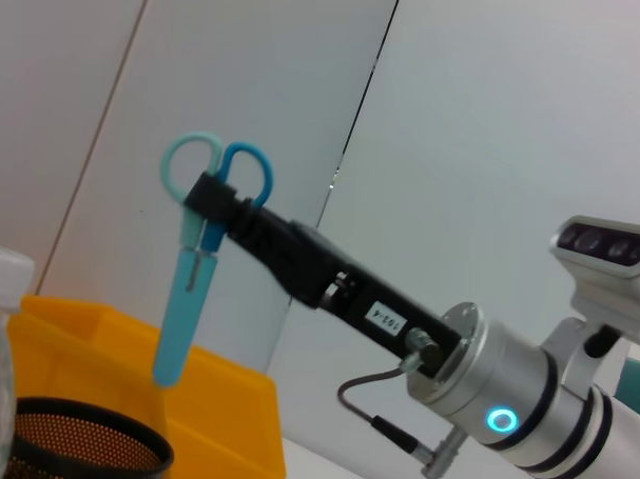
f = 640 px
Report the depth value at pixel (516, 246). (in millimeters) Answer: Roughly 758 mm
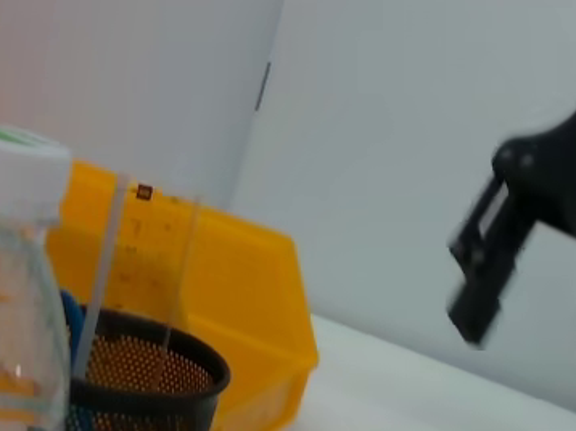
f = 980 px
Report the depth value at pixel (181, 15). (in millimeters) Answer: Roughly 721 mm
